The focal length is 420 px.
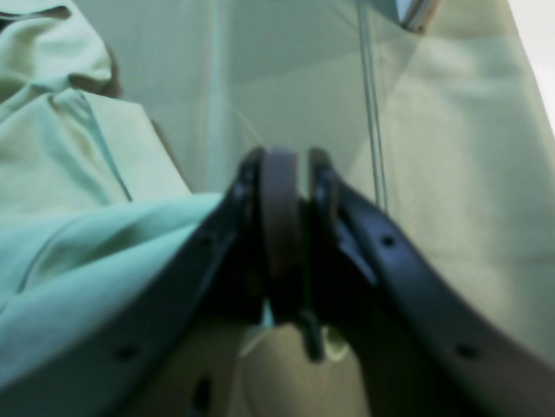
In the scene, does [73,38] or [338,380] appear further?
[73,38]

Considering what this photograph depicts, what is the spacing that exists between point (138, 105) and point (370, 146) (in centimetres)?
18.1

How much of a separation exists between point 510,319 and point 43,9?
42.0 centimetres

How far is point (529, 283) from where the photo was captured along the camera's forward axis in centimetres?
29.4

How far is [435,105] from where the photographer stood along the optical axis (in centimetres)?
34.6

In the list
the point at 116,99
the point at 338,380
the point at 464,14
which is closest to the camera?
the point at 338,380

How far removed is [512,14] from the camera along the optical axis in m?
0.383

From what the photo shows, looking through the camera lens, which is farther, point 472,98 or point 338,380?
point 472,98

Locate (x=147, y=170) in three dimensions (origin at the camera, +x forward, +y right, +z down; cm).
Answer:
(29.5, -9.0, -2.7)

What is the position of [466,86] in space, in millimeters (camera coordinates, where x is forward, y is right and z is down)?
(353, 165, -106)

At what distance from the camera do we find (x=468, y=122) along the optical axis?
34.1 cm

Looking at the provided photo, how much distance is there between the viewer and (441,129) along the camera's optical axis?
0.338 metres

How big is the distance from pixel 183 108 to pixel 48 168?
0.336 feet

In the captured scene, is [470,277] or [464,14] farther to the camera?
[464,14]

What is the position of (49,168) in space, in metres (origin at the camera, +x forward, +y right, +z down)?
(0.279, -0.148, -0.026)

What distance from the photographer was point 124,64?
12.98 inches

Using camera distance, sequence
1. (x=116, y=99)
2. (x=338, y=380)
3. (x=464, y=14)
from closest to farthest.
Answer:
(x=338, y=380), (x=116, y=99), (x=464, y=14)

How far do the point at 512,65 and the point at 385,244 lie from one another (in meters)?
0.364

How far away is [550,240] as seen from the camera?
30.4 centimetres

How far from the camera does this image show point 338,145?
32.6cm

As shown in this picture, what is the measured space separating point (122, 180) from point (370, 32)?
0.250 meters

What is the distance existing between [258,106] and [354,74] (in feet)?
0.297

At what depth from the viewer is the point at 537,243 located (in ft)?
0.997
